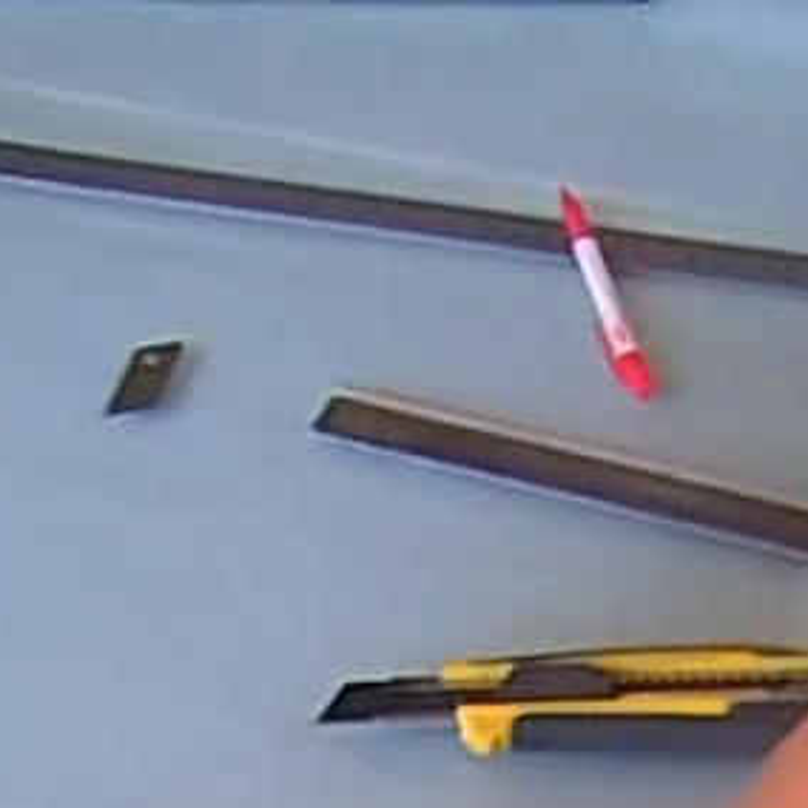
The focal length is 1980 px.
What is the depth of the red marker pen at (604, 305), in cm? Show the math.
Edges: (559, 190), (646, 402)
Physical size across the view ≈ 9.0 cm
Apparent size = √((646 − 559)² + (402 − 190)²) = 229 px
Distance from the camera = focal length × physical size ÷ apparent size = 1980 × 9.0 ÷ 229 = 77.8 cm
